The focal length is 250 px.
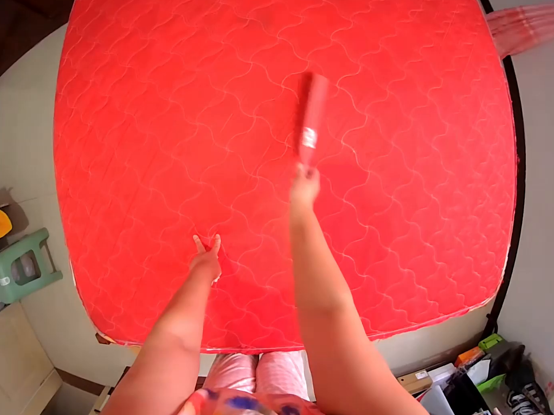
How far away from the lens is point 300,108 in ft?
2.002

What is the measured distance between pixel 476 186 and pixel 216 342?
1091 mm

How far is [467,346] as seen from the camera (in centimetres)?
118.2

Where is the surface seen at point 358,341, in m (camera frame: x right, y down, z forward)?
(0.107, 0.173, 0.274)

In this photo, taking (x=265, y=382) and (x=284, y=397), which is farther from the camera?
(x=265, y=382)

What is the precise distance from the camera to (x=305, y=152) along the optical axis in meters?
0.582

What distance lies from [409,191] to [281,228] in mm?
409

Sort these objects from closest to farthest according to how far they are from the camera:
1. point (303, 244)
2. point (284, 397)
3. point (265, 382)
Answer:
point (284, 397) → point (303, 244) → point (265, 382)

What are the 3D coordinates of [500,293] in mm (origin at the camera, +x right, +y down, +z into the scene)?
(1673, 602, 1173)

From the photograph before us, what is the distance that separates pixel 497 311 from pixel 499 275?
90.7 cm

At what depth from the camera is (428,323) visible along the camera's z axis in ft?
2.497

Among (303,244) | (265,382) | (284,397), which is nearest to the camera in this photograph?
(284,397)

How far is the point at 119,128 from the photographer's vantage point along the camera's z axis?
1.974 feet

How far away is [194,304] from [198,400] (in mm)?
186

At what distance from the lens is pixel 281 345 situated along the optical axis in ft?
2.487

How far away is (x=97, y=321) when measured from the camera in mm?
715

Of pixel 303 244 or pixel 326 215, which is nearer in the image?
pixel 303 244

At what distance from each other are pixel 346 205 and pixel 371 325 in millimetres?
448

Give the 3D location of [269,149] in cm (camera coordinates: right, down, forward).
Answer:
(-1.8, -15.1, 63.4)

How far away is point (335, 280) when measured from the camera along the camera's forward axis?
38.9 cm

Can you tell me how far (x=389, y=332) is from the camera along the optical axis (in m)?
0.761

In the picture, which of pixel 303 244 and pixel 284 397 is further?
pixel 303 244

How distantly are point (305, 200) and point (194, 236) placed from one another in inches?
13.77
